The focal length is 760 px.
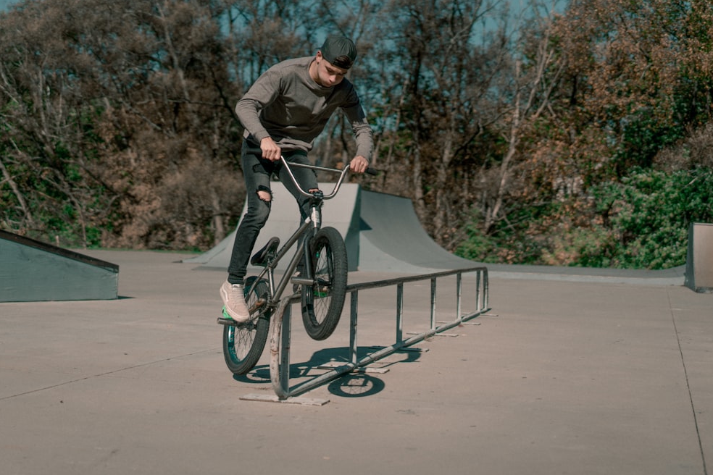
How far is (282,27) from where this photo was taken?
24376 millimetres

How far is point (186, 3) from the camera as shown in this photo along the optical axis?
2486 centimetres

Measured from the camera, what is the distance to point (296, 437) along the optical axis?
11.0 feet

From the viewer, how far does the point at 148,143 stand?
26.4m

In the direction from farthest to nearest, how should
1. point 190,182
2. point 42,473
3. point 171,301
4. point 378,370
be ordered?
point 190,182 > point 171,301 > point 378,370 > point 42,473

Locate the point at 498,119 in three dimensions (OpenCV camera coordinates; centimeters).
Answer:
(475, -393, 2543)

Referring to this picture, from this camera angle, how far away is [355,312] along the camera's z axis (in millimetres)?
4980

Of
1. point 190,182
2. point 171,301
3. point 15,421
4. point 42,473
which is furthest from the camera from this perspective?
point 190,182

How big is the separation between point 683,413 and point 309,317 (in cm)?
206

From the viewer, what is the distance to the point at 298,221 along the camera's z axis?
607 inches

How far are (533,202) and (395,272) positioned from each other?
35.6ft

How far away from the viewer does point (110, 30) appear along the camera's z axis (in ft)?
82.7

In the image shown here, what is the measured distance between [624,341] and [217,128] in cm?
2239

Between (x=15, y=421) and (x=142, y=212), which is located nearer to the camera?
(x=15, y=421)

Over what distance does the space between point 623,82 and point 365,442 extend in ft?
68.3

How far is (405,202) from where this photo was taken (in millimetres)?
19814

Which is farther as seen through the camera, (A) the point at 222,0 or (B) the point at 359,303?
(A) the point at 222,0

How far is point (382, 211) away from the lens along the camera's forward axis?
60.0 feet

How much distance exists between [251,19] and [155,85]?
13.7 ft

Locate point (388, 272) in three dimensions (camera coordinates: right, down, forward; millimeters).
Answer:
(626, 699, 15149)

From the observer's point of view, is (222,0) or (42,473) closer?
(42,473)

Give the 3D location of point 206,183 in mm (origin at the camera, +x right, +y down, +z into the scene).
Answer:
(-4695, -1693, 23903)

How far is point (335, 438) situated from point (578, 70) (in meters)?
22.4
